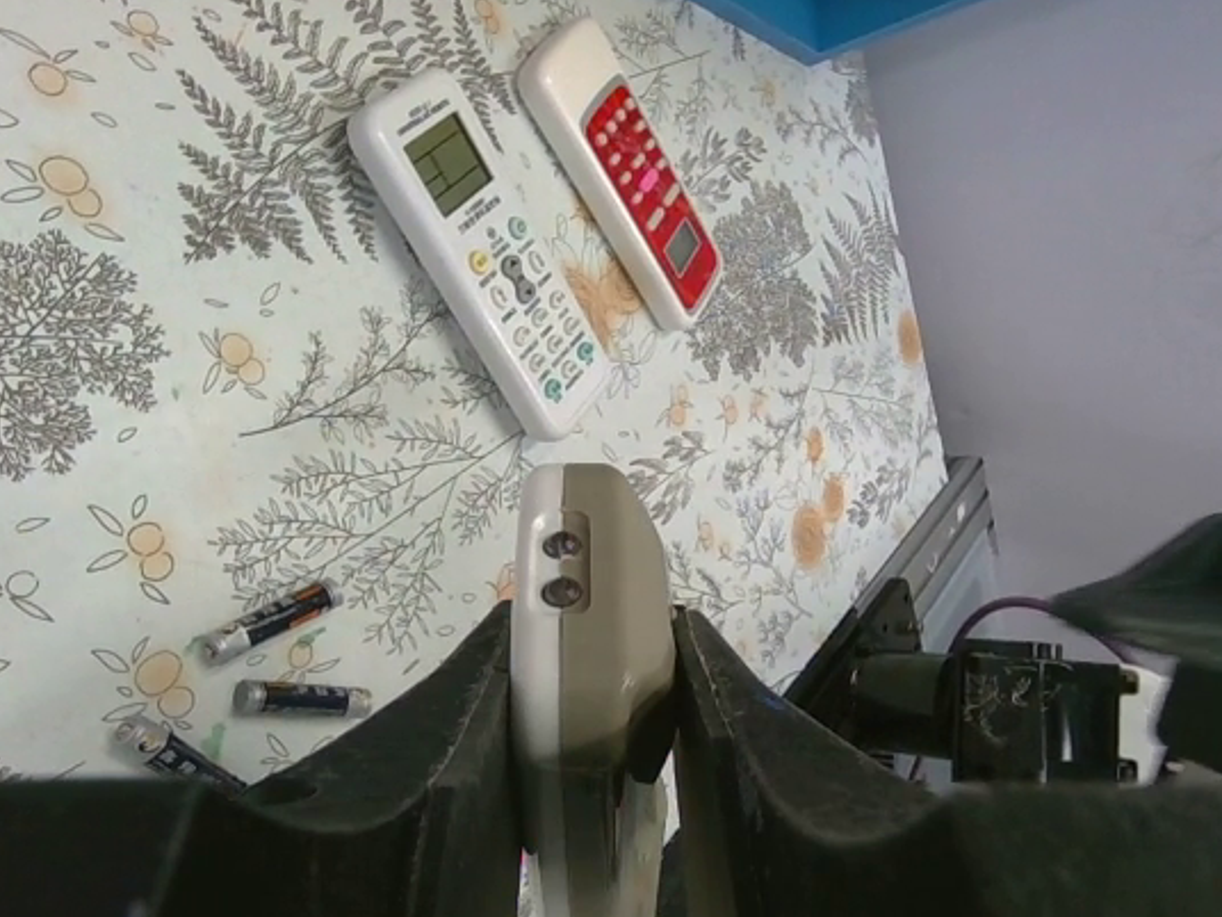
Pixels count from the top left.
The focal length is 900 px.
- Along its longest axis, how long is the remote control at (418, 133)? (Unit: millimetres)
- 127 mm.
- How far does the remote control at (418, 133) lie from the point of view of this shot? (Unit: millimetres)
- 289 mm.
